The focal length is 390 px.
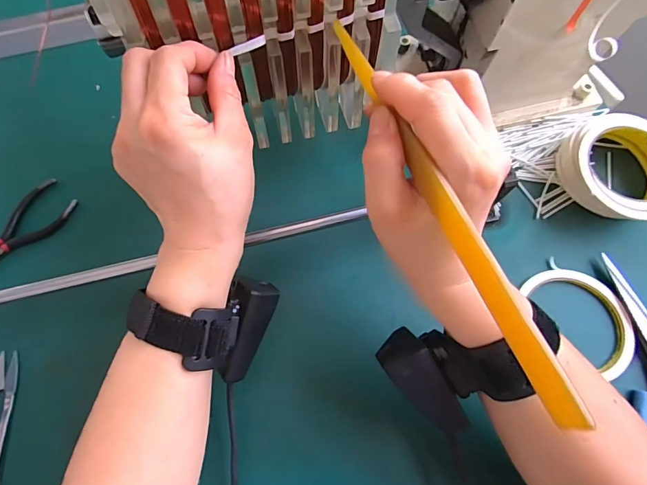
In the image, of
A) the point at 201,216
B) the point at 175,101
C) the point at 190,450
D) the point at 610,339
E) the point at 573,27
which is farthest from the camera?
the point at 610,339

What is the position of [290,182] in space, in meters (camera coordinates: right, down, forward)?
(-0.029, -0.052, 0.335)

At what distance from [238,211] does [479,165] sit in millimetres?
124

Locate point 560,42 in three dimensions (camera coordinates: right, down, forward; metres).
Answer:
(0.181, -0.154, 0.314)

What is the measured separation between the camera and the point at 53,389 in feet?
1.11

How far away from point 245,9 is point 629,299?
14.55 inches

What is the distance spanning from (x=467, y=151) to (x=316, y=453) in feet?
0.85

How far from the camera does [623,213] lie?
1.126 feet

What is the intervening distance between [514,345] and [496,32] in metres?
0.23

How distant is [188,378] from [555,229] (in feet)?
1.11

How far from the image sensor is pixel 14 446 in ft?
1.01

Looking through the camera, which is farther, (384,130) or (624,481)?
(624,481)

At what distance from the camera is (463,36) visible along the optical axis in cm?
33.7

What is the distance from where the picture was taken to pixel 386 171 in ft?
0.63

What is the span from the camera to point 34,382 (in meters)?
0.33

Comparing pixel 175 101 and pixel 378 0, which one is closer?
pixel 175 101

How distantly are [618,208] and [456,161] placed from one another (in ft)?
0.81

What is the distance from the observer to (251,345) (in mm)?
281

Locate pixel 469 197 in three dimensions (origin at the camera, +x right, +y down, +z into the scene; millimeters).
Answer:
(64, -20, 180)

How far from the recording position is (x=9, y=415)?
0.31 metres

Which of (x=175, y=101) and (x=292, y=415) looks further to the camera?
(x=292, y=415)

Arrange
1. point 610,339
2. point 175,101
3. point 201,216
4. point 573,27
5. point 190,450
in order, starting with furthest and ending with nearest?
1. point 610,339
2. point 573,27
3. point 190,450
4. point 201,216
5. point 175,101

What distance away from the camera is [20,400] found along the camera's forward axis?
31.9 cm
